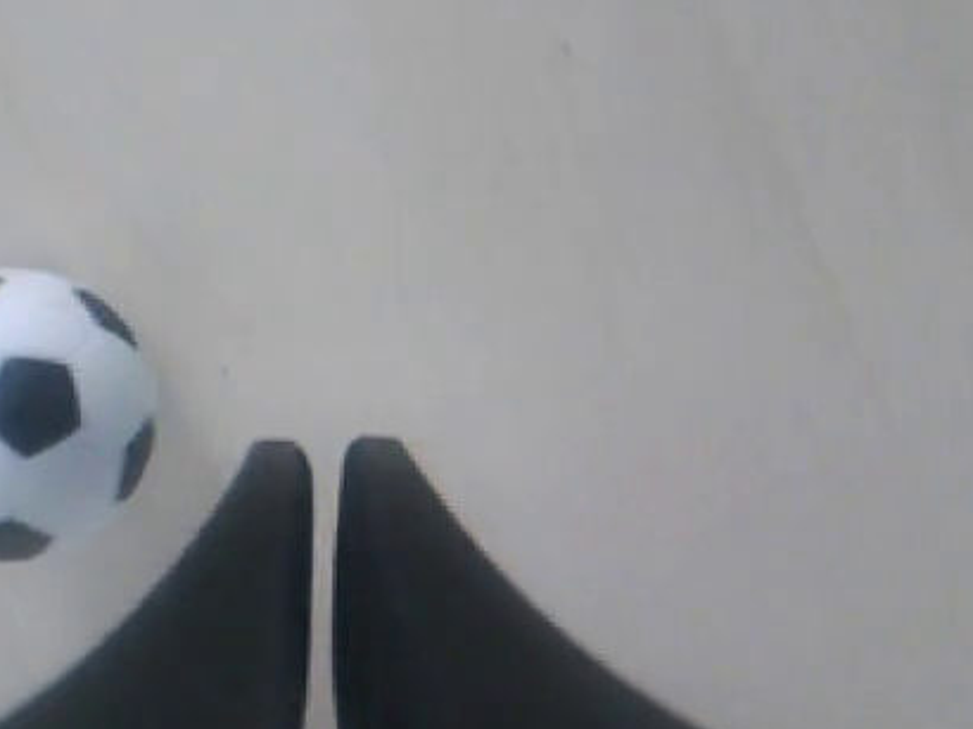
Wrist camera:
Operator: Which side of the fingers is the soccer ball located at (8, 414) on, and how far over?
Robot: About 3.6 cm left, I think.
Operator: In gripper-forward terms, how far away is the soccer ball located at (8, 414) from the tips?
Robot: About 1.2 cm, forward only.
